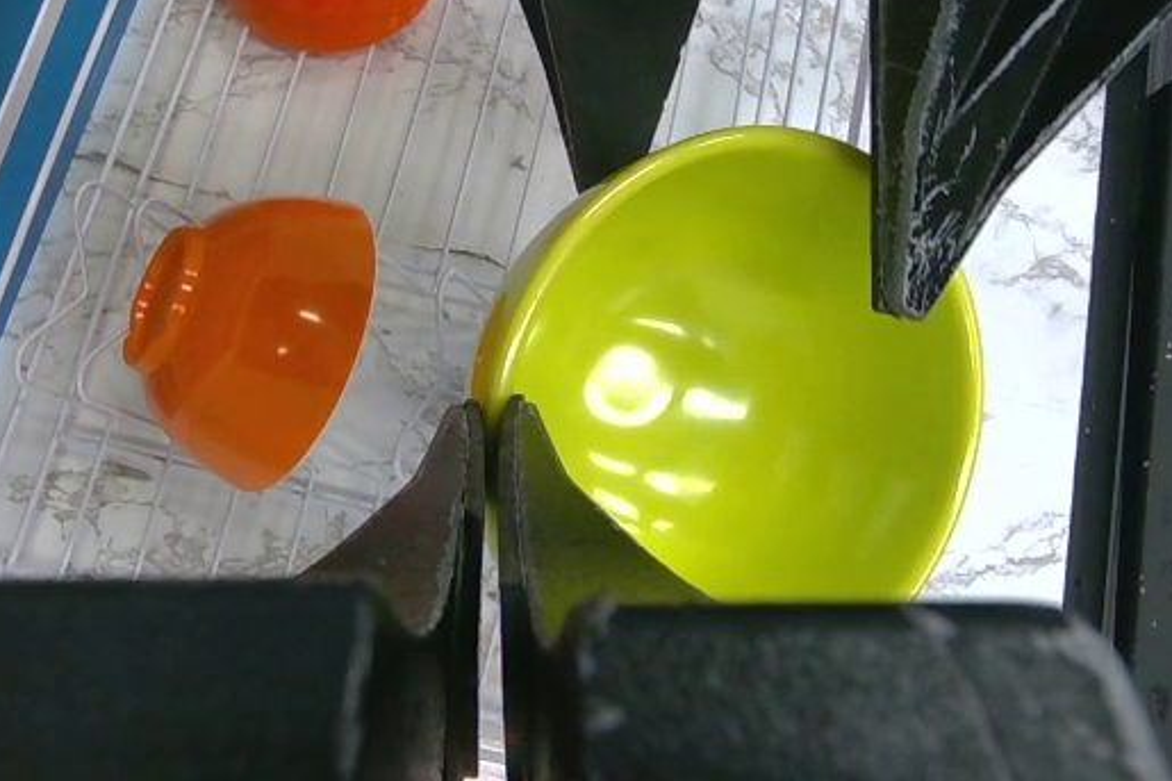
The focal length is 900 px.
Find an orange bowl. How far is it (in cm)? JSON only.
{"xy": [251, 308], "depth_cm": 30.5}
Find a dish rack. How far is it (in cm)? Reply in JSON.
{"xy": [53, 481], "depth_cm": 39.2}
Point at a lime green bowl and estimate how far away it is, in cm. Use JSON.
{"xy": [777, 433], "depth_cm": 20.0}
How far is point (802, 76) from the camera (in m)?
0.466
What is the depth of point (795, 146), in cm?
16.3
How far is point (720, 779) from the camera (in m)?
0.030
